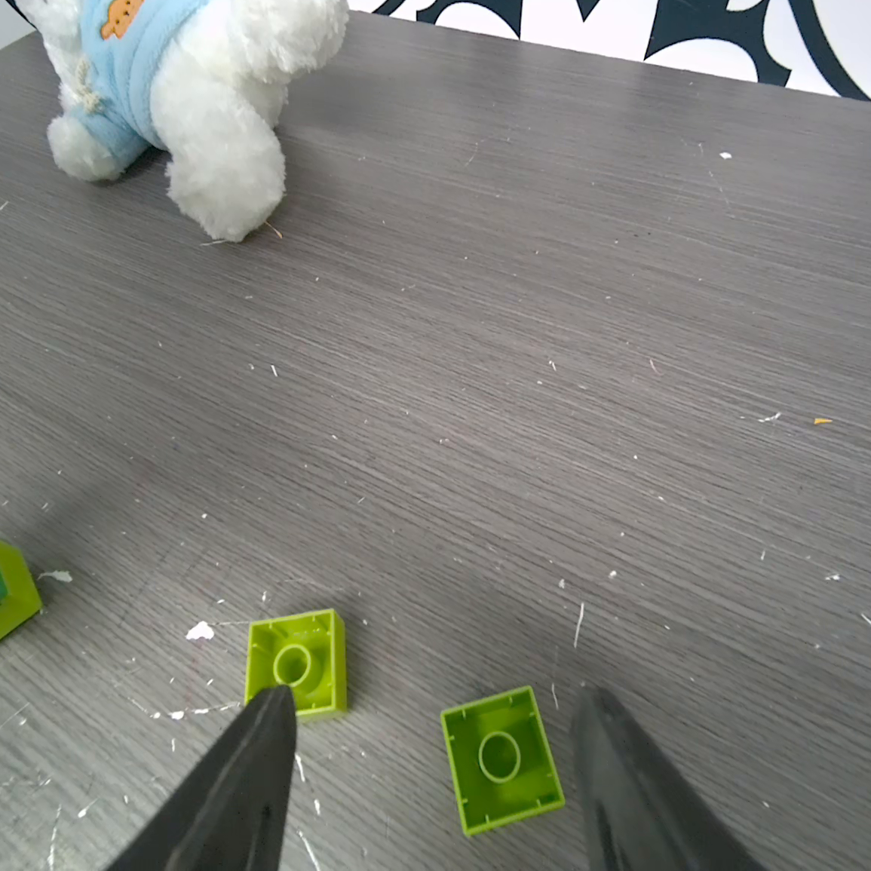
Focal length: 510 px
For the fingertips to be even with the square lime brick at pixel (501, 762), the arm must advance 36 millimetres.
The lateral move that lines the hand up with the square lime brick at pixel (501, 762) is 18 millimetres to the right.
